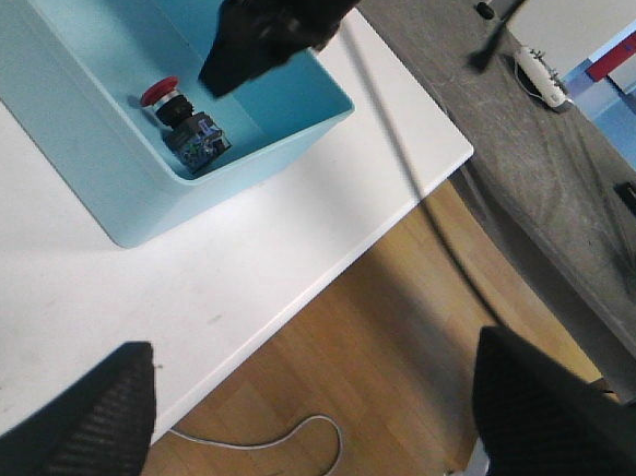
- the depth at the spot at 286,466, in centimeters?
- I'd say 113.0 centimeters.
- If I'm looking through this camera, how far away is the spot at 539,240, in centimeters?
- 81.1 centimeters, roughly.
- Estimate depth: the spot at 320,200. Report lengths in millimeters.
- I'd estimate 530 millimeters.
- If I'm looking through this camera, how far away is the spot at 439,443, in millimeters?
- Somewhere near 1393 millimeters.
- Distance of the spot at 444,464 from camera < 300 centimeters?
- Yep
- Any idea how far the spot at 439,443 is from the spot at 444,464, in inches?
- Close to 1.9 inches.
